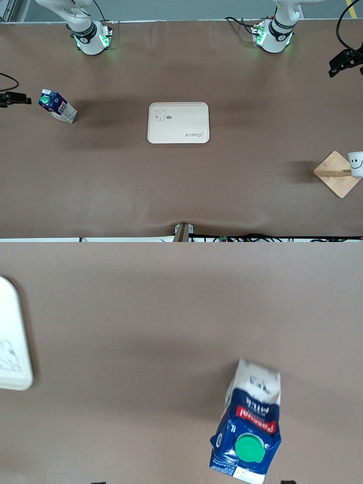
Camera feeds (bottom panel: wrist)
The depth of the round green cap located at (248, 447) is 13 inches.
